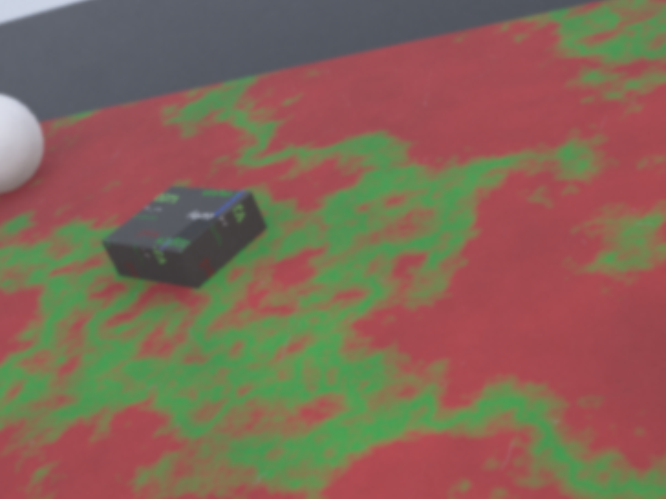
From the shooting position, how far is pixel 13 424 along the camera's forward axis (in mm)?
471

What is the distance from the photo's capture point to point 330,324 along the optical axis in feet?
1.475

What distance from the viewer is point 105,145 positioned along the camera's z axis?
0.744 m

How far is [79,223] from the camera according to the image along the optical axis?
2.097ft

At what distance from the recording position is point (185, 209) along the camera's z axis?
544 millimetres
